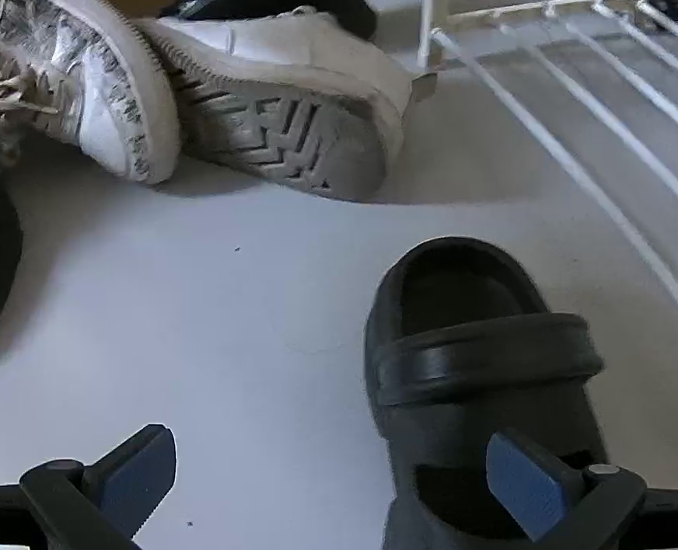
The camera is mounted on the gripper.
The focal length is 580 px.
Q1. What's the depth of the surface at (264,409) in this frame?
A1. about 31.7 centimeters

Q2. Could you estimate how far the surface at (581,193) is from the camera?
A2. about 39.9 centimeters

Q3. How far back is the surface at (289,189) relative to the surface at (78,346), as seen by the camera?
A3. about 7.3 centimeters

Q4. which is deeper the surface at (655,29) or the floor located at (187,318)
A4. the surface at (655,29)

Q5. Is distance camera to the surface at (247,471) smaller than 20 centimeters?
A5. no

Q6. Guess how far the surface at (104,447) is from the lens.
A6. about 31.0 centimeters

